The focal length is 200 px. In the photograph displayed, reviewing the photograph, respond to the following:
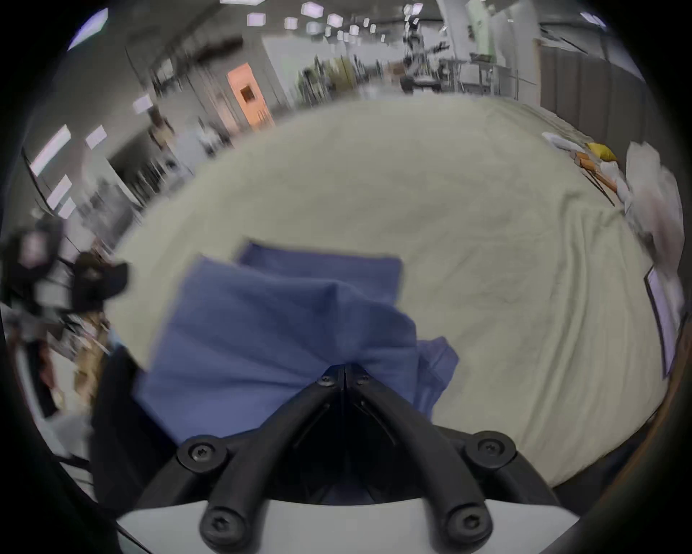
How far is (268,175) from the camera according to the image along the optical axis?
0.339 meters

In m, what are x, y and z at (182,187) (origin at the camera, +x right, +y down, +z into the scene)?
(-0.668, -0.369, 0.610)

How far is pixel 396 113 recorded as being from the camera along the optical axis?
427mm

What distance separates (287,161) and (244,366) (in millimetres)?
380

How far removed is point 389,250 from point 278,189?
219 millimetres

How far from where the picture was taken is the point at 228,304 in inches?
5.69

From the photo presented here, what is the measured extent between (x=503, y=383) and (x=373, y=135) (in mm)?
436

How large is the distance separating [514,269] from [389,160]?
0.745ft

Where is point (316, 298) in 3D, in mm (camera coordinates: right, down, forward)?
(-19, 14, 133)

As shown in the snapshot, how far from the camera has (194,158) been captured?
6.098 feet

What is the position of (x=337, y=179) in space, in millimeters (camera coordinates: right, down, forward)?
(-13, -138, 267)

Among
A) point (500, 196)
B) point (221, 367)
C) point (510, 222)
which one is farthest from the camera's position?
point (500, 196)

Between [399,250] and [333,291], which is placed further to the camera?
[399,250]

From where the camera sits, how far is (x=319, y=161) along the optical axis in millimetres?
320

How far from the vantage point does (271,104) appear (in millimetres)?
3920

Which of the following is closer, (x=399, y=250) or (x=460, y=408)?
(x=460, y=408)

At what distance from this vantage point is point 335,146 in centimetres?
34.9

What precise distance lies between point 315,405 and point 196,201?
1.819ft

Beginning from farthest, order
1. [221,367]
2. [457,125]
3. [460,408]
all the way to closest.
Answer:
[457,125], [221,367], [460,408]

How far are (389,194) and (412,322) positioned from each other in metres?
0.159

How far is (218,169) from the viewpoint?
52.9 centimetres

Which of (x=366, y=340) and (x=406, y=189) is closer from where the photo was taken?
(x=366, y=340)

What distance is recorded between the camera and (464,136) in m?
0.281
